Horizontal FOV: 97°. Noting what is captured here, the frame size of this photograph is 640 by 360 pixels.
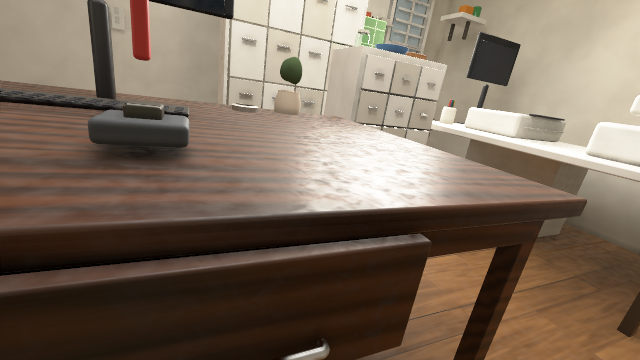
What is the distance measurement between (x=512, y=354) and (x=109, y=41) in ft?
6.680

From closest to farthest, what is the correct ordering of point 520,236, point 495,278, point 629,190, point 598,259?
point 520,236 → point 495,278 → point 598,259 → point 629,190

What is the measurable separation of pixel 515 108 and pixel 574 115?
0.593 meters

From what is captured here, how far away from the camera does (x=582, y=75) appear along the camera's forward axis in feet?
8.951

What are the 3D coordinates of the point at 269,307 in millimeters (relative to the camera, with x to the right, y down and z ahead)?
(-65, 164, 362)

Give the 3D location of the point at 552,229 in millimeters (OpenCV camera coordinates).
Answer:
(2022, 431, 2451)

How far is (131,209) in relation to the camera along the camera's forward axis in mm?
328

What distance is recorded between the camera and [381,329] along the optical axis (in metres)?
0.472

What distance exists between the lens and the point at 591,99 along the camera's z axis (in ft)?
8.748

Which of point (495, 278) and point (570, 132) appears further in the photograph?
point (570, 132)

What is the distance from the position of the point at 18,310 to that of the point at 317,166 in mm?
477

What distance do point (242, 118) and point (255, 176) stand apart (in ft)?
2.380

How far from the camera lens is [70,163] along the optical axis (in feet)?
1.423

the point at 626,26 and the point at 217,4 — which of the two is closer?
the point at 217,4

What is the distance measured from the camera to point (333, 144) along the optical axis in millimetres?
896

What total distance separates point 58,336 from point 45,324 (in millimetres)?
18

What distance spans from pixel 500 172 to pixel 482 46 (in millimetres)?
2479

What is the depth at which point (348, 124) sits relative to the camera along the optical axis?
150.2 centimetres

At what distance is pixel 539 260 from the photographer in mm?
2022

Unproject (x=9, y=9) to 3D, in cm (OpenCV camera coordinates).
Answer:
(-270.7, -148.6, 245.7)

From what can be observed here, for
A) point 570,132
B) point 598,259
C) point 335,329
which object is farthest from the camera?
point 570,132

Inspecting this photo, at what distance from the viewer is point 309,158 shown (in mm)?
679

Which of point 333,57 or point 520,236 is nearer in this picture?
point 520,236
